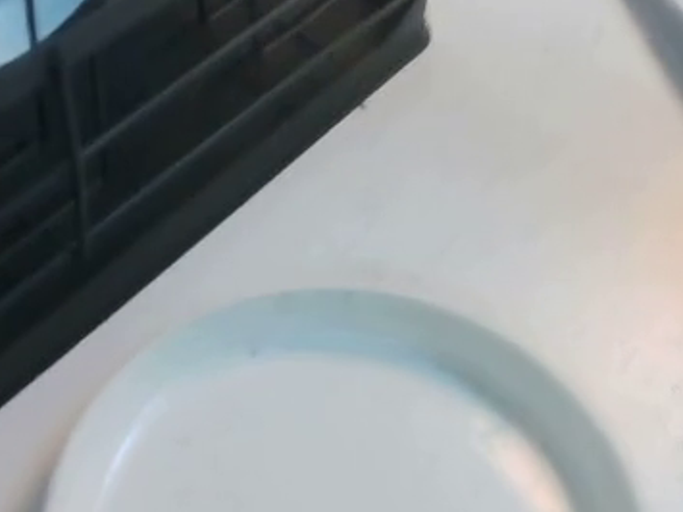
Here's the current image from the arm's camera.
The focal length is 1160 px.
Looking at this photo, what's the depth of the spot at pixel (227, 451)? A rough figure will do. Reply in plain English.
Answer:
In camera coordinates, the spot at pixel (227, 451) has a depth of 39 cm.
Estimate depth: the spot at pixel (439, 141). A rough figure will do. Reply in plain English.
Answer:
The depth at the spot at pixel (439, 141) is 48 cm.
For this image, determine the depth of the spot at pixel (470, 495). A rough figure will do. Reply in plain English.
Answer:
The depth at the spot at pixel (470, 495) is 38 cm.
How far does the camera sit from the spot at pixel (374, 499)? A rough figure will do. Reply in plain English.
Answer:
Relative to the camera, the spot at pixel (374, 499) sits at a depth of 37 cm.
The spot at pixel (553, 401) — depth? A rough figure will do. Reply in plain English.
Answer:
The spot at pixel (553, 401) appears at a camera distance of 39 cm.
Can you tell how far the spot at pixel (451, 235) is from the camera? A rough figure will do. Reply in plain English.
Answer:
From the lens, the spot at pixel (451, 235) is about 45 cm away.
